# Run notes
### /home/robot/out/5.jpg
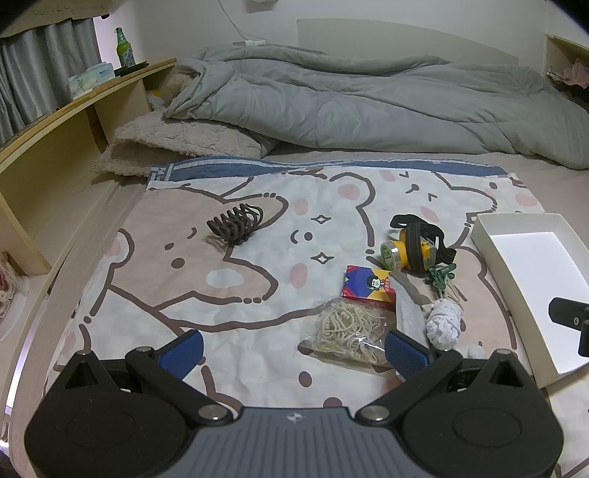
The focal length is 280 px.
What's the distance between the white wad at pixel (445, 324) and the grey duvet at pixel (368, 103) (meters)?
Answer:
around 0.68 m
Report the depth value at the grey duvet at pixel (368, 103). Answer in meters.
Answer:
around 0.68 m
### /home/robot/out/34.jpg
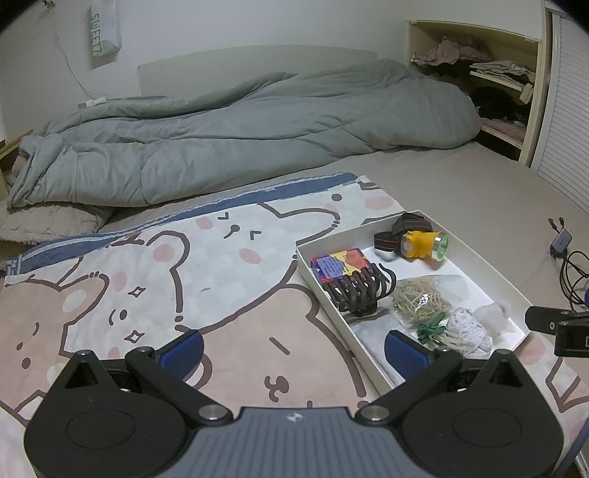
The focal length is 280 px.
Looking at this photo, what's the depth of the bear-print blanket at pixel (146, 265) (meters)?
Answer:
around 0.47 m
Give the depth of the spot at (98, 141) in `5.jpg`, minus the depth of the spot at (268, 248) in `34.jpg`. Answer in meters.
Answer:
0.29 m
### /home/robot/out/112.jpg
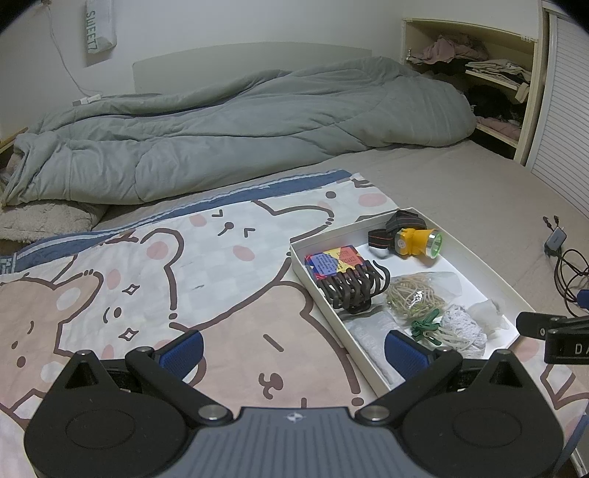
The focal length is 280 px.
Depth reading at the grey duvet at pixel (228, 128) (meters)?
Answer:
around 0.69 m
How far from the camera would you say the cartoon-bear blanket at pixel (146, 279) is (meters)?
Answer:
around 0.45 m
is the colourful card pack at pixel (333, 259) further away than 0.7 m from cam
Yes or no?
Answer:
no
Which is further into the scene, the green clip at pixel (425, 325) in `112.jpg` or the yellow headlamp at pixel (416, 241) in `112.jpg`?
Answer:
the yellow headlamp
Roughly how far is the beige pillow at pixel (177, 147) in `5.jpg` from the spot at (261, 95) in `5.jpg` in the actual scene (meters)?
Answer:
around 0.26 m
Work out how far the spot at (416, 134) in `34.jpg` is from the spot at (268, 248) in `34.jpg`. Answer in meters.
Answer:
around 0.76 m
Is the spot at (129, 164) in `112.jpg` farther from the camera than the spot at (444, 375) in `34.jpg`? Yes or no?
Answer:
yes
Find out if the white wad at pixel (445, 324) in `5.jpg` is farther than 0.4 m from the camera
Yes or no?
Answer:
no
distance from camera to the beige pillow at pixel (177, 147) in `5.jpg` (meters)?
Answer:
around 0.59 m
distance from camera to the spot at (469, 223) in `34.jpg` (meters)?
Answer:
around 0.58 m
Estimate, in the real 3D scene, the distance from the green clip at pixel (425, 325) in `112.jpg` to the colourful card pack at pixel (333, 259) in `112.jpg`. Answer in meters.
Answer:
around 0.18 m
